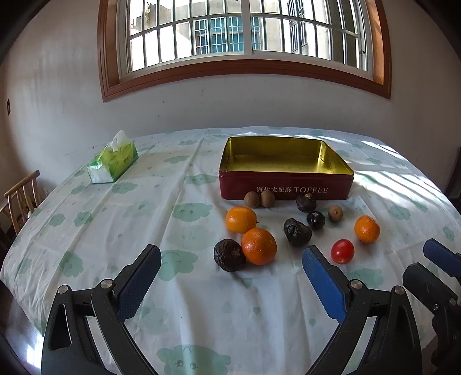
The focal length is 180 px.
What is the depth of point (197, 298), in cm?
15.8
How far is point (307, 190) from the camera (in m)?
0.268
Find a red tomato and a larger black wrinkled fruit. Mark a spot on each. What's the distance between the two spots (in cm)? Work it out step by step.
Red tomato: pixel (343, 250), depth ≈ 16.6 cm
Larger black wrinkled fruit: pixel (228, 254), depth ≈ 17.7 cm
Offset across the image ≈ 13.1 cm
Depth offset = 17.7 - 16.6 = 1.1 cm
Straight-line distance = √(offset across the image² + depth offset²) = √(13.1² + 1.1²) = 13.1 cm
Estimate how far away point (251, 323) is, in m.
0.135
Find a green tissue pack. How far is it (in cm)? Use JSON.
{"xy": [119, 155], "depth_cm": 38.4}
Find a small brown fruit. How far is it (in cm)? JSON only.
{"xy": [252, 198], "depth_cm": 26.2}
